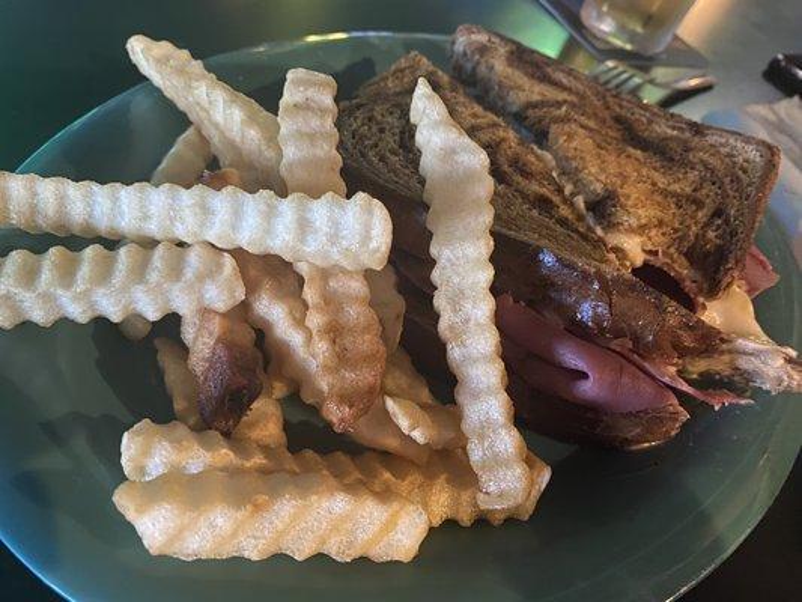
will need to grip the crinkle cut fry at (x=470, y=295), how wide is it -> Approximately 1.3 centimeters.
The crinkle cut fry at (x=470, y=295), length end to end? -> Approximately 10.2 centimeters.
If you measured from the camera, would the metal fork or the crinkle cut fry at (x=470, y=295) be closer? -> The crinkle cut fry.
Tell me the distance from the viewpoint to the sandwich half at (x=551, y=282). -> Approximately 30.6 centimeters.
